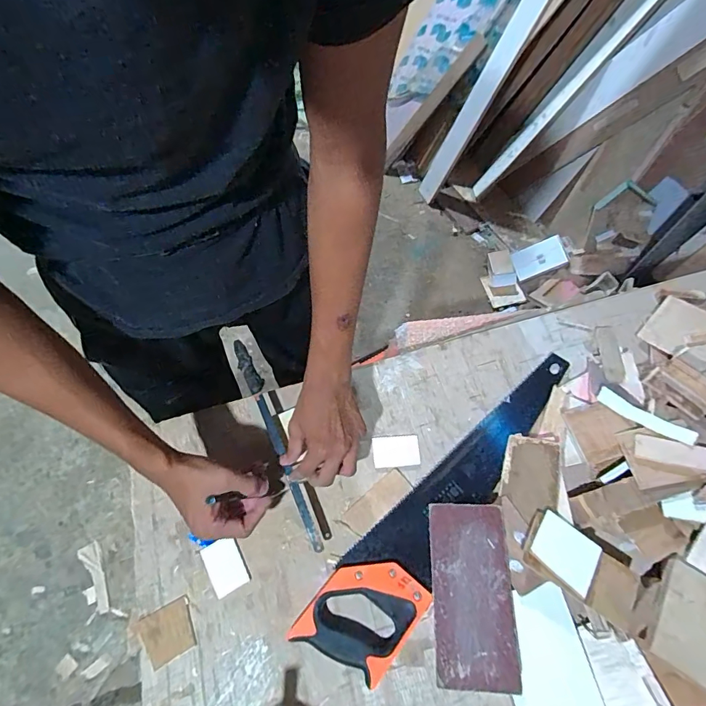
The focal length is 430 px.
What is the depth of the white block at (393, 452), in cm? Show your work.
Edge pixels: (372, 452), (420, 452)
Physical size ≈ 6.9 cm
Size in pixels = 420 − 372 = 48 px
Distance = focal length × physical size ÷ size in pixels = 430 × 6.9 ÷ 48 = 61.8 cm
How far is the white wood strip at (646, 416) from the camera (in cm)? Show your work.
Edge pixels: (598, 393), (695, 443)
Physical size ≈ 14.9 cm
Size in pixels = √((695 − 598)² + (443 − 393)²) = 109 px
Distance = focal length × physical size ÷ size in pixels = 430 × 14.9 ÷ 109 = 58.8 cm
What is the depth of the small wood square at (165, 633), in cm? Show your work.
Edge pixels: (134, 630), (188, 602)
Physical size ≈ 7.6 cm
Size in pixels = √((188 − 134)² + (630 − 602)²) = 61 px
Distance = focal length × physical size ÷ size in pixels = 430 × 7.6 ÷ 61 = 53.6 cm
